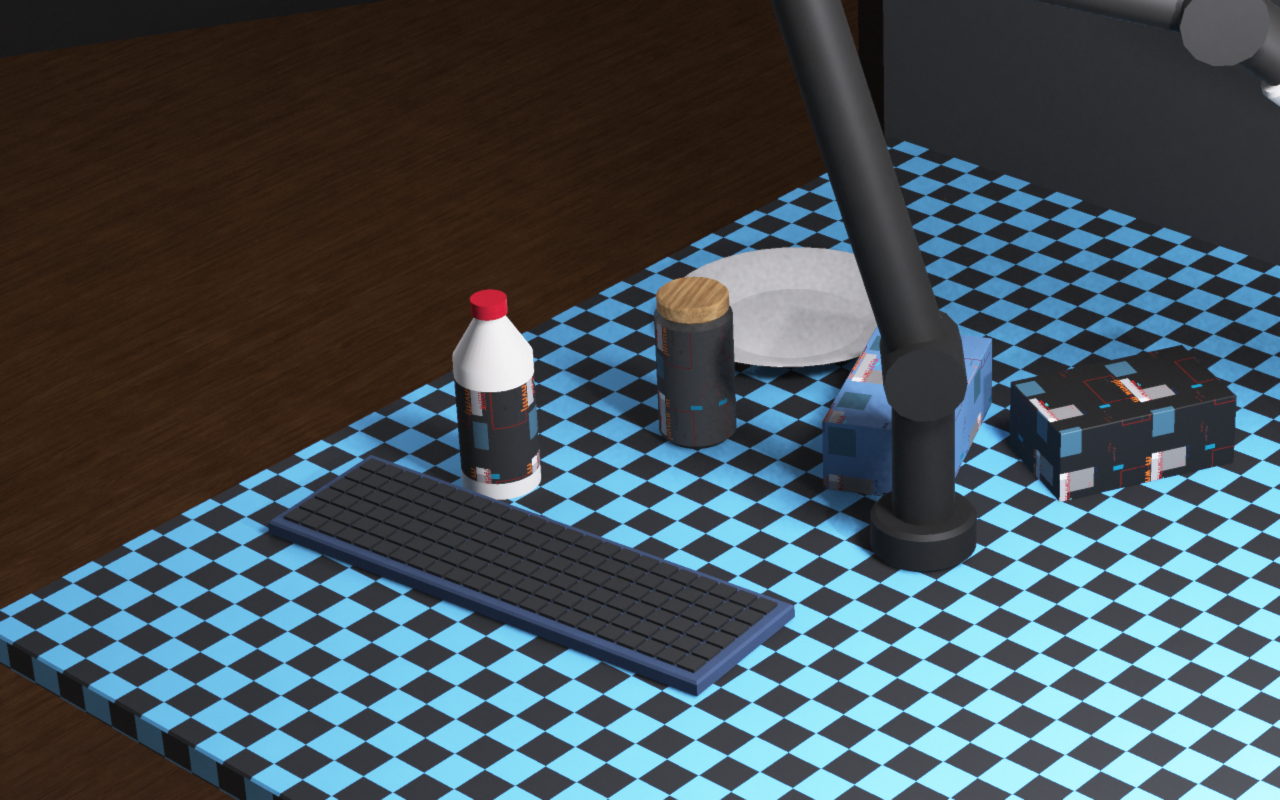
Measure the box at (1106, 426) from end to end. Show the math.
Actual span: about 19.1 cm
Opposite edges: (1010, 447), (1236, 398)
Apparent span = sqrt((1236 - 1010)^2 + (447 - 398)^2) = 231 px
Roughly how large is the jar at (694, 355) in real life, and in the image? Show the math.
Actual span: about 14.5 cm
Opposite edges: (691, 277), (699, 448)
Apparent span = sqrt((699 - 691)^2 + (448 - 277)^2) = 171 px
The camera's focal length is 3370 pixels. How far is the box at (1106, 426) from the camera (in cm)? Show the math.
Depth = focal length * actual span / apparent span = 3370 * 19.1 / 231 = 278.6 cm
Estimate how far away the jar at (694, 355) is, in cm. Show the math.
Depth = focal length * actual span / apparent span = 3370 * 14.5 / 171 = 285.8 cm
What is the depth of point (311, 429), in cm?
474.8
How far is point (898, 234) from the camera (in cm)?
255.3
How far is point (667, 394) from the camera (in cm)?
284.3
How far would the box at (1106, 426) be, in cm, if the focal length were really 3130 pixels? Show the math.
Depth = focal length * actual span / apparent span = 3130 * 19.1 / 231 = 258.8 cm
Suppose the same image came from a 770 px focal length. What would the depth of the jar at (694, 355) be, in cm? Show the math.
Depth = focal length * actual span / apparent span = 770 * 14.5 / 171 = 65.3 cm
